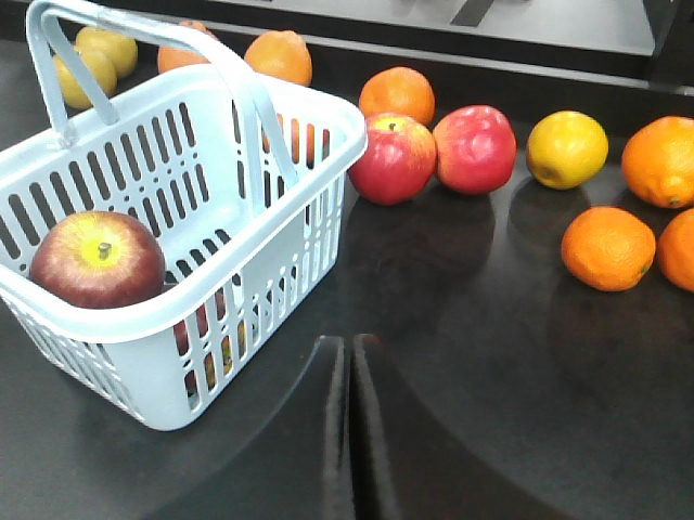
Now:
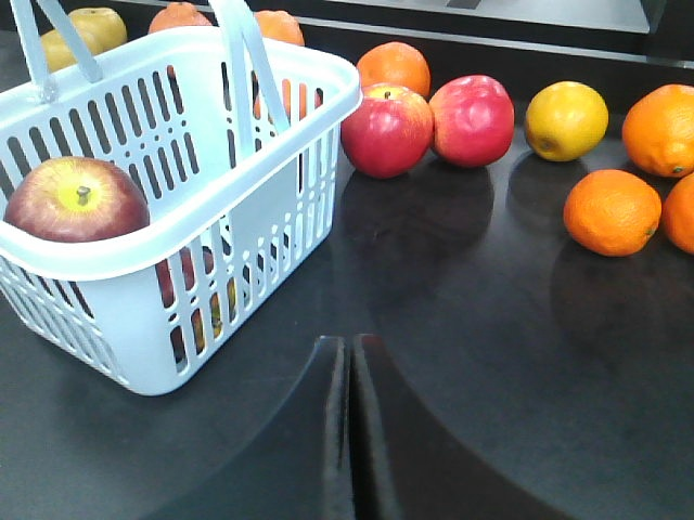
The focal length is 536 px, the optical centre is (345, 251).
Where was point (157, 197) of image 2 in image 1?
[169, 227]
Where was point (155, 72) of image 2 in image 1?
[168, 110]
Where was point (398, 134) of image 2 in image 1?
[402, 166]
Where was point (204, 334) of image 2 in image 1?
[215, 372]
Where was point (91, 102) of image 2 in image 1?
[108, 143]
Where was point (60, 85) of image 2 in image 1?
[78, 129]
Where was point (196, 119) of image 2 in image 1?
[207, 151]
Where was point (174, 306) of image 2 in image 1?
[188, 353]
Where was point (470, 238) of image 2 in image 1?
[470, 269]
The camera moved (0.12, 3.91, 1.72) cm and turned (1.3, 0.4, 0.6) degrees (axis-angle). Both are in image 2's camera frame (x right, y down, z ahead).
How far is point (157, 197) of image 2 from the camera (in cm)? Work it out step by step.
Match in image 1: (169, 227)
Lens distortion: small
Without the rotation = (169, 227) rotated by (-1.3, -0.4, -0.6) degrees = (165, 241)
Parallax in y = 241 − 197 = 44 px
Pixels from centre = 241 − 251 = -10 px
Depth = (focal length × move down − pixels from centre × move ahead) ÷ parallax = (536 × 3.91 − (-10) × 1.72) ÷ 44 = (2095.76 − (-17.2)) ÷ 44 = 2112.96 ÷ 44 = 48.0 cm
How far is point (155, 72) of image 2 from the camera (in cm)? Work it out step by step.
Match in image 1: (168, 110)
Lens distortion: small
Without the rotation = (168, 110) rotated by (-1.3, -0.4, -0.6) degrees = (163, 124)
Parallax in y = 124 − 72 = 52 px
Pixels from centre = 124 − 251 = -127 px
Depth = (focal length × move down − pixels from centre × move ahead) ÷ parallax = (536 × 3.91 − (-127) × 1.72) ÷ 52 = (2095.76 − (-218.44)) ÷ 52 = 2314.2 ÷ 52 = 44.5 cm
